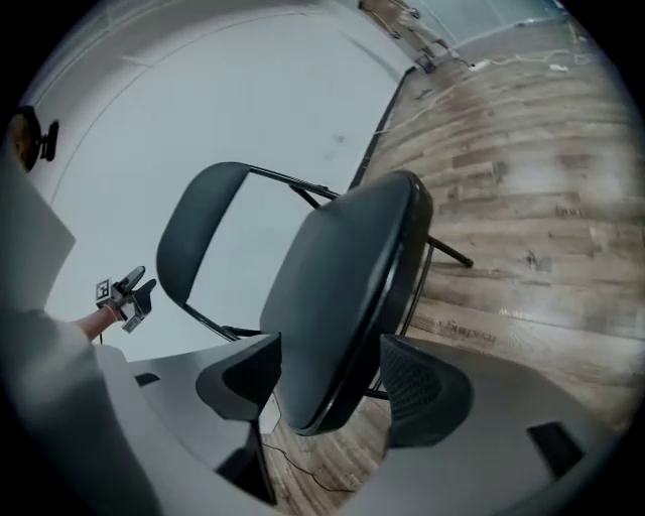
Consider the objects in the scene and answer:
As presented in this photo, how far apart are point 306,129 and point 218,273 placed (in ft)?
3.607

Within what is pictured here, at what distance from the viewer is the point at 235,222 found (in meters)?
0.750

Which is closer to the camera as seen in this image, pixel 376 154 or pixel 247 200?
pixel 247 200

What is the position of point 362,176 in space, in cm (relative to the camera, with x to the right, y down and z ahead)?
(30.2, -64.8, 111.9)

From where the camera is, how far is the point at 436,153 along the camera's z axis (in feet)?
1.985

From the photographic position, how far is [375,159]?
41.92 inches

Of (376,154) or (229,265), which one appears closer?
(229,265)

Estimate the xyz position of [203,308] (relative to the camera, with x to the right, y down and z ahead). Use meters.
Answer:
(-0.704, 0.298, 0.721)

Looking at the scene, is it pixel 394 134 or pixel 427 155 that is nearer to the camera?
pixel 427 155

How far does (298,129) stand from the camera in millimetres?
854

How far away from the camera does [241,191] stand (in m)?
0.754

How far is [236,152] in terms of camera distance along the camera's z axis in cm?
69.7

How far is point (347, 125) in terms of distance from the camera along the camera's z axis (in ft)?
3.330

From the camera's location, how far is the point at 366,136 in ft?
3.633

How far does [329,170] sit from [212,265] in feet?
3.152

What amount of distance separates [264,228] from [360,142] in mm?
1061

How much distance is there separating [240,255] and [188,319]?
1.684 ft

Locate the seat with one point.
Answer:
(343, 302)
